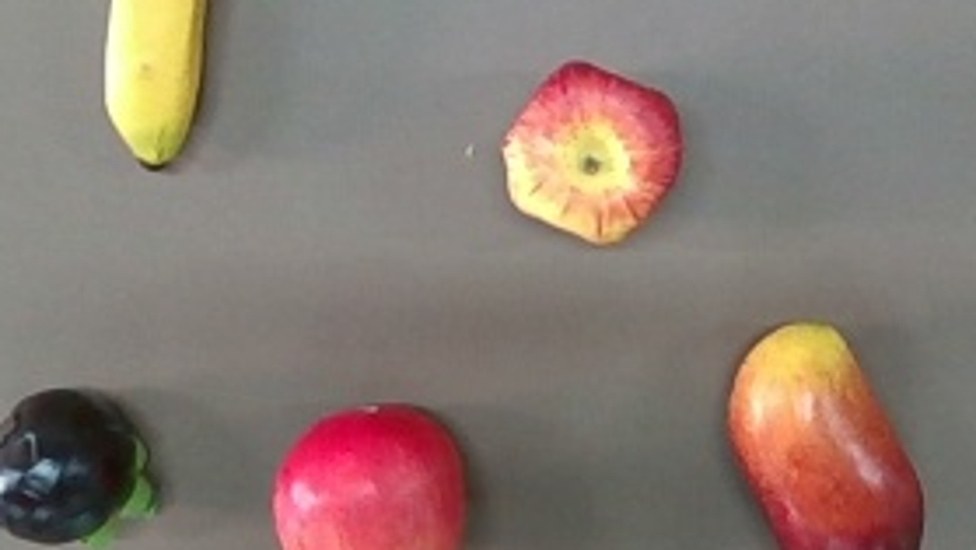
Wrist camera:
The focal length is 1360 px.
1. To keep the red pomegranate @ 376,506 from colliding with the small dark fruit @ 64,471, which sideways direction in the image should it not be moved, left or right?
Left.
2. If the frame were rotated by one half-turn, where would the red pomegranate @ 376,506 sit relative to the apple @ 599,152, right or left?
Right.
3. For a viewer looking at a mirror reflection of this photo, which item sits on the left-hand side, the small dark fruit @ 64,471 or the red-yellow mango @ 827,460?
The red-yellow mango.
